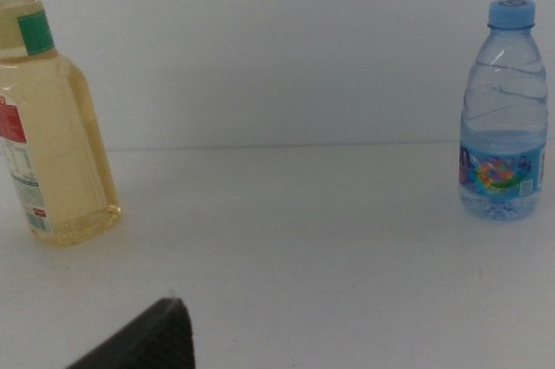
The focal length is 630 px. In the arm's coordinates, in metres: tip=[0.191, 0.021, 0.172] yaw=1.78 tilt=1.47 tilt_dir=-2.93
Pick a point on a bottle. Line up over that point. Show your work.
Bottle: pixel (38, 100)
Going straight down, the gripper lands: below the picture
Offset right in the picture ~ -0.229 m
Offset up in the picture ~ 0.330 m
Picture right, in the arm's axes = (cos(yaw), sin(yaw)) = (cos(1.78), sin(1.78)) = (-0.208, 0.978)
Picture up, in the arm's axes = (-sin(yaw), cos(yaw)) = (-0.978, -0.208)
Move = offset right * picture right + offset up * picture up = -0.229 * (-0.208, 0.978) + 0.330 * (-0.978, -0.208) = (-0.275, -0.293) m
Goal = tip + move = (0.191, 0.021) + (-0.275, -0.293) = (-0.084, -0.272) m
Distance to move = sqrt((-0.275)**2 + (-0.293)**2) = 0.402 m
Lined up to begin with (within 0.02 m)? 0.402 >= 0.02, so no
